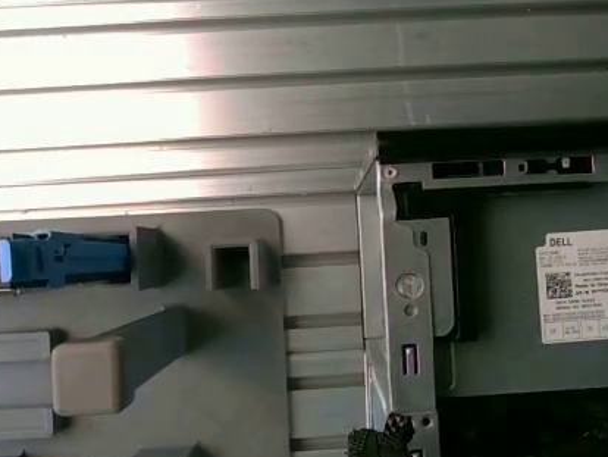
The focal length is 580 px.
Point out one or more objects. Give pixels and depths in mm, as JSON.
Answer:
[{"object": "disk", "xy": [65, 257], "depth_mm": 262}]

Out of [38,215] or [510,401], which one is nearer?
[510,401]

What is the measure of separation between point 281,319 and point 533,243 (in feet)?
0.64

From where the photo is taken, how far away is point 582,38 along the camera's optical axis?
0.38 metres

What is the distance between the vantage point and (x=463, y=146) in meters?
0.21

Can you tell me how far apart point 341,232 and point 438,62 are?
0.13 m

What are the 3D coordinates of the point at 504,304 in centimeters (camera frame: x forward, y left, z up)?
(21.9, -7.7, -2.9)

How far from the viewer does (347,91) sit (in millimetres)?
383

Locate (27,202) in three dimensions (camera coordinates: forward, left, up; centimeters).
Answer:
(39.1, 18.1, 1.7)

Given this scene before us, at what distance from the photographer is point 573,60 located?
1.231 ft

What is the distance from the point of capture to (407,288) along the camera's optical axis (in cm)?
20.8

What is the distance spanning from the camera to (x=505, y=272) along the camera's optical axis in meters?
0.22

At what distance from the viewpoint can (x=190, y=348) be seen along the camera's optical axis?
14.85 inches

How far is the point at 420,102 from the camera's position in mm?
380

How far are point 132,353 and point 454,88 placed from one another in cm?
25.7

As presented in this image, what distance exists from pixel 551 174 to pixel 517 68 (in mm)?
195

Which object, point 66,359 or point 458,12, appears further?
point 458,12
